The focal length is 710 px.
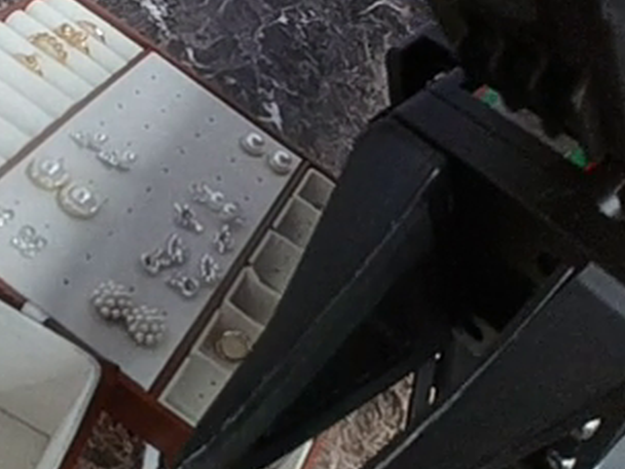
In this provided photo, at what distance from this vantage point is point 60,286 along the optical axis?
22.2 centimetres

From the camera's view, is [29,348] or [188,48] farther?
[188,48]

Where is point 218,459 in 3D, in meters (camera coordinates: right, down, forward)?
(-0.016, 0.041, 0.125)

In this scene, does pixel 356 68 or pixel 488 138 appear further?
pixel 356 68

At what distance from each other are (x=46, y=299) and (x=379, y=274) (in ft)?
0.431

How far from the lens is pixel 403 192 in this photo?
0.130 m

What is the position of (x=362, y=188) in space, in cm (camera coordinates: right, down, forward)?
(1.0, -0.9, 13.4)

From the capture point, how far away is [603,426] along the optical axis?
13.7 cm

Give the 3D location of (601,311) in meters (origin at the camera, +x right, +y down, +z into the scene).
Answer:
(0.048, 0.013, 0.110)

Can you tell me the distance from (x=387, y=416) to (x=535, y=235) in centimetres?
18.9

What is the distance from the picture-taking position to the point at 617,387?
0.108m

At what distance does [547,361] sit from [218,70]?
11.69 inches

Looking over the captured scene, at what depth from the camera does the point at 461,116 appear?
0.137 meters

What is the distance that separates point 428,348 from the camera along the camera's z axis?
0.164 meters

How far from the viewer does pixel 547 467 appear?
14.3cm

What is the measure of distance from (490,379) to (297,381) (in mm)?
36

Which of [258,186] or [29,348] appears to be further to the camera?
[258,186]

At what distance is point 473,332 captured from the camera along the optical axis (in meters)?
0.169

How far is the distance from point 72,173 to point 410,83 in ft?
0.487

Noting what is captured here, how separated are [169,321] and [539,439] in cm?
15.5

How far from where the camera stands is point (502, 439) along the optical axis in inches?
4.32

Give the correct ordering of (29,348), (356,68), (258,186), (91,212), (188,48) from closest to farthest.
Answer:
(29,348) → (91,212) → (258,186) → (188,48) → (356,68)

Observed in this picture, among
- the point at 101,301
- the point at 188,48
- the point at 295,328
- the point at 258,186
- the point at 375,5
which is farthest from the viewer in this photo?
the point at 375,5
